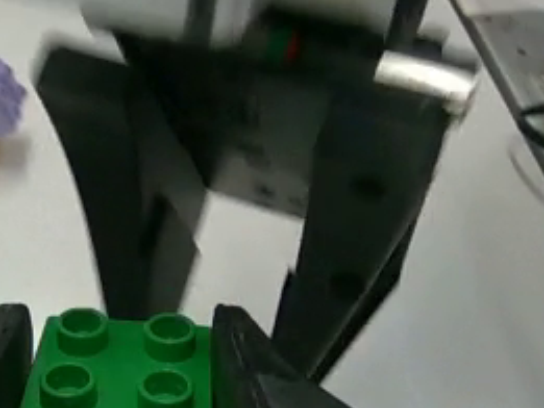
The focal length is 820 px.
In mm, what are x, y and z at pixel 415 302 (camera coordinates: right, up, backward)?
(77, -54, -461)

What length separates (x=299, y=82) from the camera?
0.541 ft

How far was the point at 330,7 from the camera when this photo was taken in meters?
0.16

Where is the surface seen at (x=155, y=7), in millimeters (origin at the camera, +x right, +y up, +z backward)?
(-17, 29, -121)

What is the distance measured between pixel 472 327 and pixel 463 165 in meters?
0.12

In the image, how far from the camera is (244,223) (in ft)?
1.54

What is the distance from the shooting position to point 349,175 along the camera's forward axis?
16.5 centimetres

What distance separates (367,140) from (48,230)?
318 millimetres

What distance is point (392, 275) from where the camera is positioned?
22.6 cm

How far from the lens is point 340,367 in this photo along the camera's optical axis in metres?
0.43

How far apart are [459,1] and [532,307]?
0.26 metres

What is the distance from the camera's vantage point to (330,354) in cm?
21.3

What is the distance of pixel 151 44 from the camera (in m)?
0.17

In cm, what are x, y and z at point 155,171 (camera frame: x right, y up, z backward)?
(-2.9, 0.8, -19.8)

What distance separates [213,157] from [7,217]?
0.26 meters

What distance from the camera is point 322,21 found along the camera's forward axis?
0.540 feet

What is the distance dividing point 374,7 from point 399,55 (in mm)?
11

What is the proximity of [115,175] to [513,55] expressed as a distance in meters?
0.46
